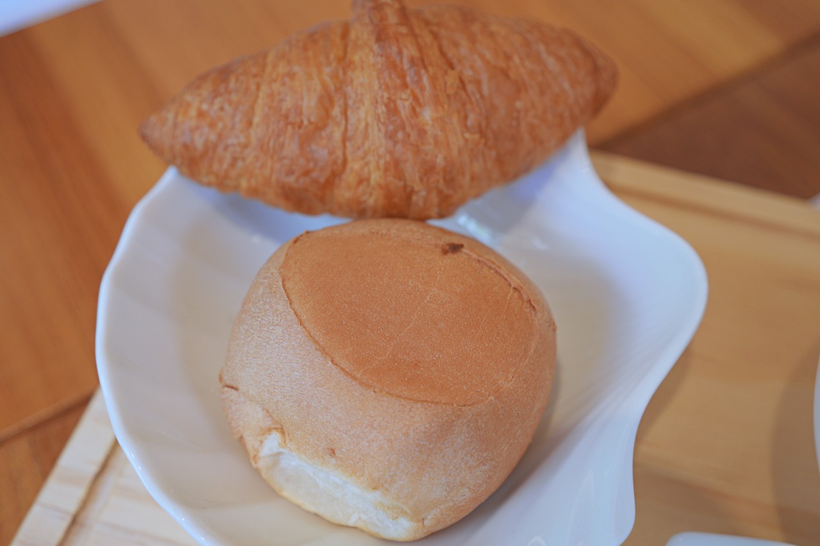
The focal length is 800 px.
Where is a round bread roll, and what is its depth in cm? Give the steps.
Location: (387, 374)
Edges: (225, 402), (554, 345)
Apparent span = √((554 - 225)² + (402 - 345)²) = 334 px
Real span ≈ 8.5 cm
Depth = focal length × real span / apparent span = 800 × 8.5 / 334 = 20.4 cm
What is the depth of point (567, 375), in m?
0.250
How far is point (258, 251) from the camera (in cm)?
27.4
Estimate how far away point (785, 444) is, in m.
0.241
